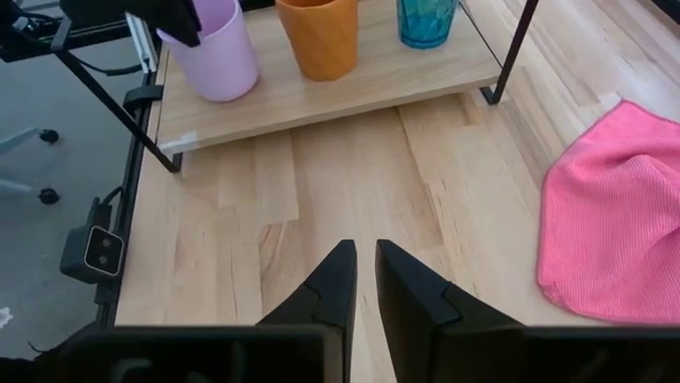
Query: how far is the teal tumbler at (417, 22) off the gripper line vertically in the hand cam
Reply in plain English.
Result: Aligning the fingers with the teal tumbler at (417, 22), as seen in the wrist camera, takes a vertical move of 101 mm up.
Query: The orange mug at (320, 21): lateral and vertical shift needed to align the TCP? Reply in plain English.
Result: The in-plane displacement between the gripper axis and the orange mug at (320, 21) amounts to 27 mm to the left and 96 mm up.
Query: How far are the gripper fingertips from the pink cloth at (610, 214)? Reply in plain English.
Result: Measured at the fingertips, my distance to the pink cloth at (610, 214) is 322 mm.
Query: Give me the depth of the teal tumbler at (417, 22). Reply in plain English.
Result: In this image, the depth of the teal tumbler at (417, 22) is roughly 378 mm.
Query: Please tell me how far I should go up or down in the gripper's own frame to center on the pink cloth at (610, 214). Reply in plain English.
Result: The up/down move of the end effector in its own frame that lines it up with the pink cloth at (610, 214) is 73 mm down.
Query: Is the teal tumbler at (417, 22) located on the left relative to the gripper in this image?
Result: nope
